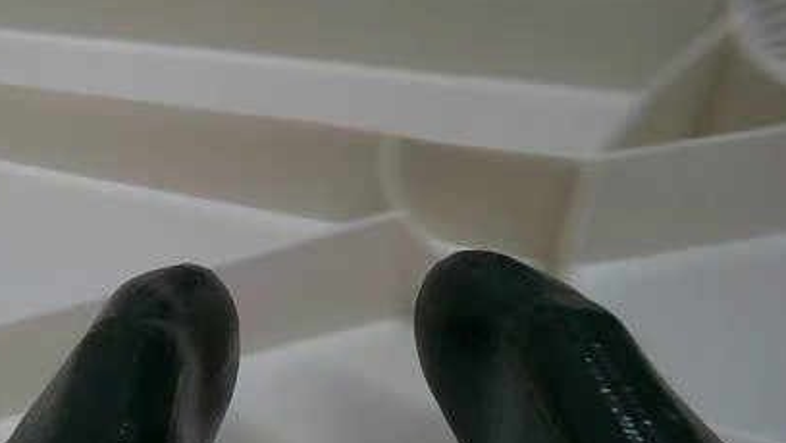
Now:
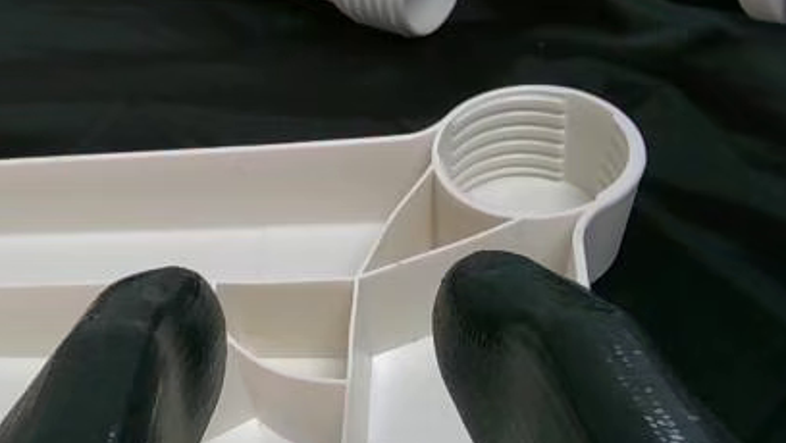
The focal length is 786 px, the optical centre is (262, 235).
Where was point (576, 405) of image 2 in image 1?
on the gripper
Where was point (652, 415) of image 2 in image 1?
on the gripper
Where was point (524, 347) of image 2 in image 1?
on the gripper
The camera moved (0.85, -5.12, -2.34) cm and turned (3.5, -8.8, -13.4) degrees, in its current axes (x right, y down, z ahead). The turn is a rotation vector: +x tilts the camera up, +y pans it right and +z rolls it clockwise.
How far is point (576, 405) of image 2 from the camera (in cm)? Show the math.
Match in image 1: it moves with the camera, so can't triangulate
Depth ≈ 6.5 cm
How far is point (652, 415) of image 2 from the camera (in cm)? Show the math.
Match in image 1: it moves with the camera, so can't triangulate
Depth ≈ 6.1 cm
